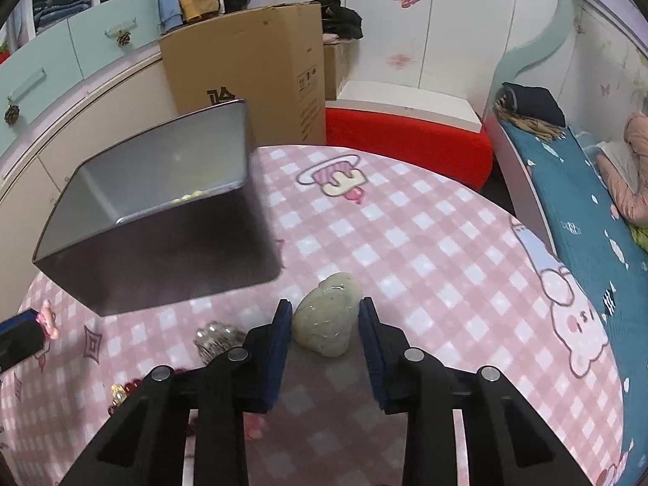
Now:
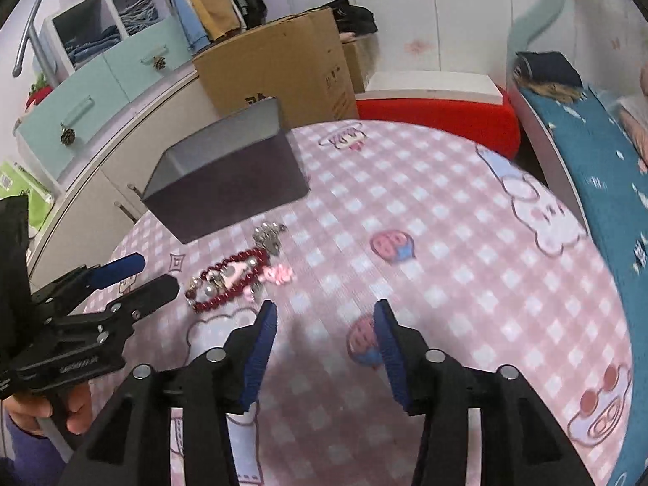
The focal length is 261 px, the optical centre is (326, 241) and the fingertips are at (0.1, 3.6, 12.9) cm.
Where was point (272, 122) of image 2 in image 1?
[237, 138]
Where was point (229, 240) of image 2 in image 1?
[159, 334]
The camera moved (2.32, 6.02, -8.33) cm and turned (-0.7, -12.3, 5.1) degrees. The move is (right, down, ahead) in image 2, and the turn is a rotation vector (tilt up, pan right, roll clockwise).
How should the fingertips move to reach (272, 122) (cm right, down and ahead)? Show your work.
Match in image 1: (237, 138)
Lens distortion: too large to triangulate
Depth by eye ≈ 25.6 cm
Right of the camera ≈ -5.8 cm
Down from the camera ≈ -12.8 cm
From the fingertips = (right, down, depth) − fingertips = (-5.8, -12.8, 25.6) − (0.1, 3.6, 12.9) = (-5.9, -16.4, 12.7) cm
Is that point where the fingertips would close? no
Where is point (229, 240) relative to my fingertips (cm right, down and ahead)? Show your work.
Match in image 1: (159, 334)
Lens distortion: too large to triangulate
Depth by eye ≈ 22.3 cm
Right of the camera ≈ -8.7 cm
Down from the camera ≈ -0.1 cm
From the fingertips = (right, down, depth) − fingertips = (-8.7, -0.1, 22.3) − (0.1, 3.6, 12.9) = (-8.8, -3.7, 9.4) cm
Is that point where the fingertips would close? no
